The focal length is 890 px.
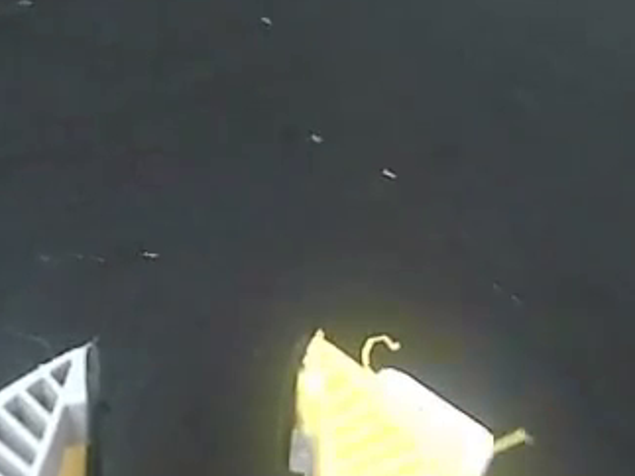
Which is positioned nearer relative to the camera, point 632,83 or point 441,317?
point 441,317

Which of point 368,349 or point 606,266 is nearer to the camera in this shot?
point 368,349

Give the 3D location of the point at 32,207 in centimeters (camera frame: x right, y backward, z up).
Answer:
(-7.1, -21.6, 0.8)

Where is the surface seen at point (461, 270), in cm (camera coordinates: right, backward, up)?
(3.8, -25.0, -0.9)

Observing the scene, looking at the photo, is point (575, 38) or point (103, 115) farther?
point (575, 38)

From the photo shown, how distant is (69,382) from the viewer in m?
0.106

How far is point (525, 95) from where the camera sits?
291 mm

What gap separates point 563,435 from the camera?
9.26 inches

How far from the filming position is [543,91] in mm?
294

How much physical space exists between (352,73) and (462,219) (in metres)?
0.055

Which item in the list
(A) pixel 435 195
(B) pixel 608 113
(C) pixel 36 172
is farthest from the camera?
(B) pixel 608 113

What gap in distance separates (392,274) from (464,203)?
1.37 inches

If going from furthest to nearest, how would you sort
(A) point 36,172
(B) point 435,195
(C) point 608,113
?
(C) point 608,113 > (B) point 435,195 > (A) point 36,172

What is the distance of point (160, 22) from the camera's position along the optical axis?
259mm

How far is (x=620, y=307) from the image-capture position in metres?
0.261

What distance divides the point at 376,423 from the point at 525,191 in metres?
0.177

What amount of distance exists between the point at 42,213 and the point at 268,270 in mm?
59

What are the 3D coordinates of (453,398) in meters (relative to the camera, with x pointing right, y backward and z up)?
(0.033, -0.230, -0.040)

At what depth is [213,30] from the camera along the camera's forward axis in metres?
0.263

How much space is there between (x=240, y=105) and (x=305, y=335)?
0.231 ft

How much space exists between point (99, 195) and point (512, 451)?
0.393 ft

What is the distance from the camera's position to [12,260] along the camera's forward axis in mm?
207

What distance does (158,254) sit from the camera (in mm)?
221
